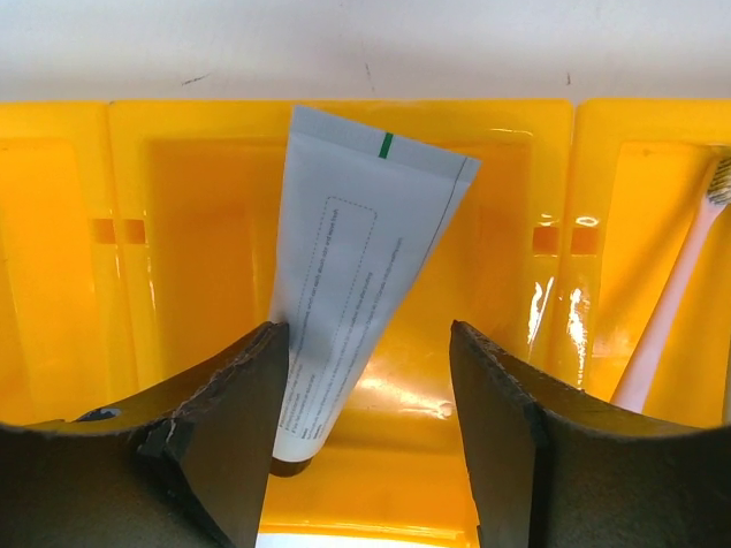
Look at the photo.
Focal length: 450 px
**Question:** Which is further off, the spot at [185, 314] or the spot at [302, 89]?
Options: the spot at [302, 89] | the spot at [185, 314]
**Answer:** the spot at [302, 89]

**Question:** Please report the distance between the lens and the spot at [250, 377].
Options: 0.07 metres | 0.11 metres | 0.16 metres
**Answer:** 0.11 metres

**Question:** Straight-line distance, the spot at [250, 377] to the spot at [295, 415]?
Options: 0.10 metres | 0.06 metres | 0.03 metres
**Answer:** 0.06 metres

